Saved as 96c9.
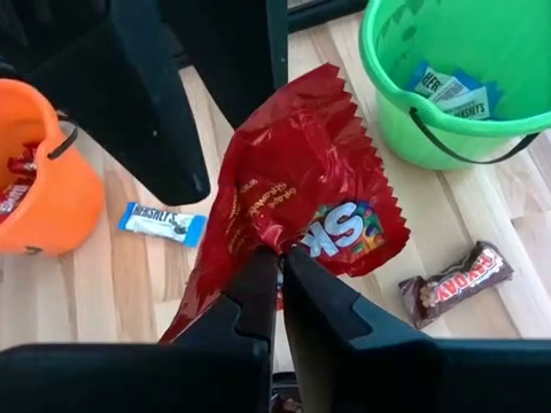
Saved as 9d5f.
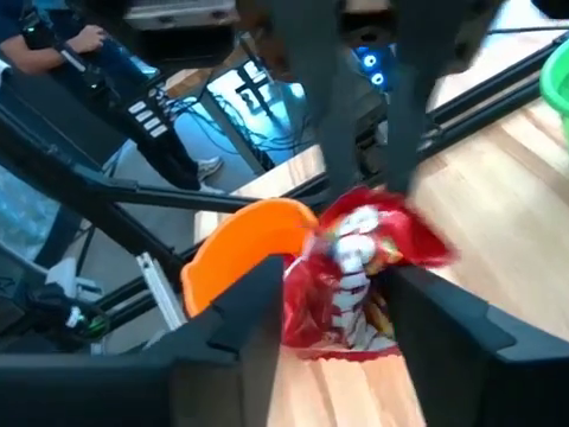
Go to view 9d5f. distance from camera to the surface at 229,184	2052 millimetres
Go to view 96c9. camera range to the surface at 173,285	378 millimetres
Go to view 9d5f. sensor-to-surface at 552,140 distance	470 millimetres
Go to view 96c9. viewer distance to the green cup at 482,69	364 millimetres
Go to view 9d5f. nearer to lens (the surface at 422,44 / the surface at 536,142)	the surface at 422,44
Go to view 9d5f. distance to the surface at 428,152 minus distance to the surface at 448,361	491 millimetres
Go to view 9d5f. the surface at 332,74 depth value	107 millimetres
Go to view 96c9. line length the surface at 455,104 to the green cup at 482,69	54 millimetres
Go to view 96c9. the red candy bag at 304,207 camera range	103 millimetres
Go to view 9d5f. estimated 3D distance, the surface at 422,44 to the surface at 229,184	1980 millimetres
